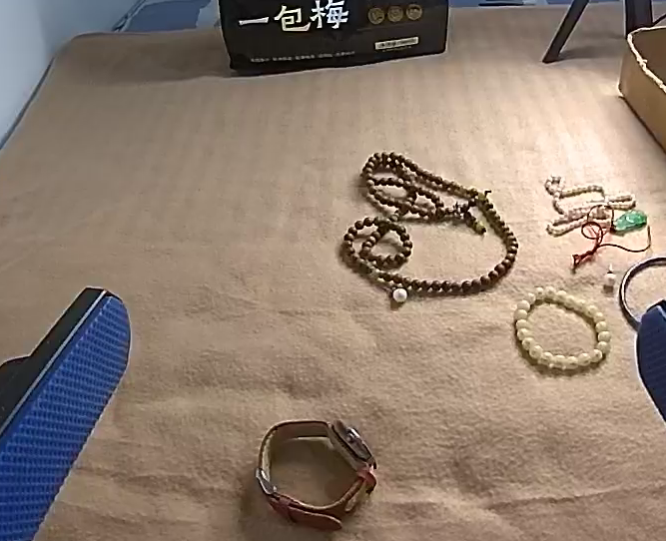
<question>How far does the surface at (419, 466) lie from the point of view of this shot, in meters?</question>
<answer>0.305 meters</answer>
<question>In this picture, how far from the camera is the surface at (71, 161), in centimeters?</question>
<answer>52.0 centimeters</answer>
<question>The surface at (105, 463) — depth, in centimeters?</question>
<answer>31.7 centimeters</answer>
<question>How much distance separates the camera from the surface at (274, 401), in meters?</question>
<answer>0.341 meters</answer>
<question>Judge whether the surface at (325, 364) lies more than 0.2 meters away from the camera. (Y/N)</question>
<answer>Y</answer>
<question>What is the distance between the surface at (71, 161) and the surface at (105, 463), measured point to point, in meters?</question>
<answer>0.308 meters</answer>
